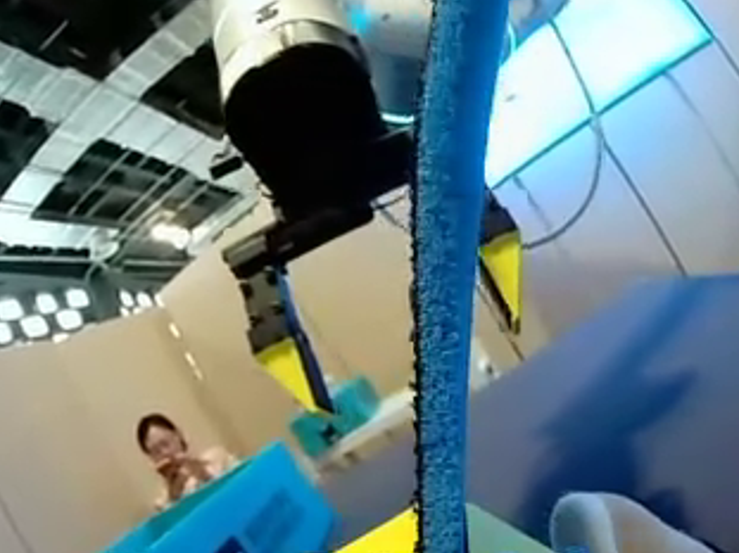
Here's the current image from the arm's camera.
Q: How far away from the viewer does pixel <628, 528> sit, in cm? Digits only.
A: 8.8
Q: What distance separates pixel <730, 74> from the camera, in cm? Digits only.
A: 169.6
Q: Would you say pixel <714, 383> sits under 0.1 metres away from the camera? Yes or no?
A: No.
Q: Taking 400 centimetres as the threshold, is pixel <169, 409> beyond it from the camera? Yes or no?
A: No.
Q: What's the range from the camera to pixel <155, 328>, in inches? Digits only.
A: 107.6
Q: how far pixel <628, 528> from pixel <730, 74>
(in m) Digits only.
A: 2.428
